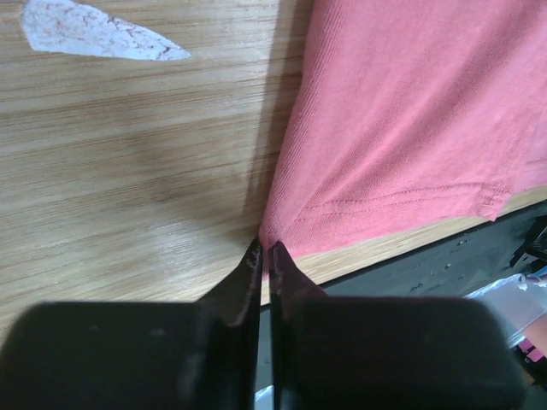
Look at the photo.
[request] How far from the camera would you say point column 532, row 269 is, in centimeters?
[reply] Estimated at 36.8 cm.
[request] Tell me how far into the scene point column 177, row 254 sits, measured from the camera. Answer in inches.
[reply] About 5.3 in.
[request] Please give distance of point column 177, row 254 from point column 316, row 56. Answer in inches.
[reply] About 3.5 in.
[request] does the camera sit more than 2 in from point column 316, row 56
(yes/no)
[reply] Yes
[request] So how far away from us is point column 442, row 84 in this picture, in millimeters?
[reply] 132 mm from the camera.
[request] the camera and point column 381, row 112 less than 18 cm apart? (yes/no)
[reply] Yes
